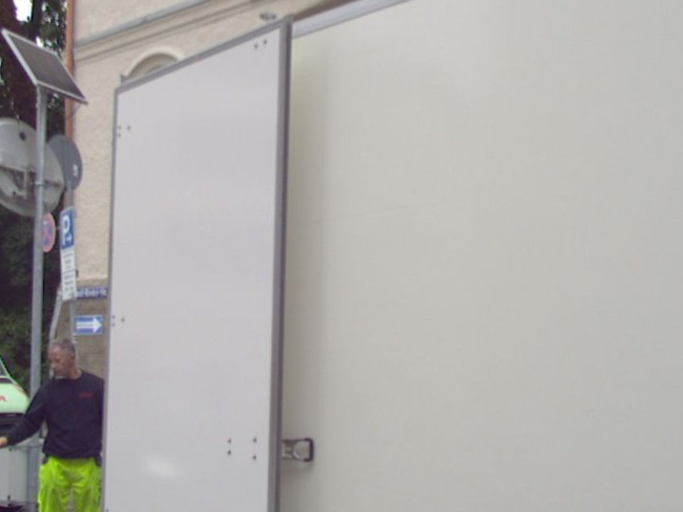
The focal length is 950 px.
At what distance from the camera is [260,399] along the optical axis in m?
3.60

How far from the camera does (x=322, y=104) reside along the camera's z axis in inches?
150

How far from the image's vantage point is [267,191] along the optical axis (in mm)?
3714

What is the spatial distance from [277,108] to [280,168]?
27 centimetres

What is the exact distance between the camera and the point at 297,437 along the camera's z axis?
3.63m

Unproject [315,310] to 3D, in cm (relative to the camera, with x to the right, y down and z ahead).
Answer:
(-11, 21, 371)

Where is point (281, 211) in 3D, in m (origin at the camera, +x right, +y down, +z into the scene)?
(-0.24, -0.16, 3.68)

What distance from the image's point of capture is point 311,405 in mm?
3677

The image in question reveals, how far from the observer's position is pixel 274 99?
3763mm

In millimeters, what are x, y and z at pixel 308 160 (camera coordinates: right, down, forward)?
(-140, -363, 3842)

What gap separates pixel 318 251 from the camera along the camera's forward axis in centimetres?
377

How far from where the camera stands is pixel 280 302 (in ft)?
11.9

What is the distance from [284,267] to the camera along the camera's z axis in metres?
3.61
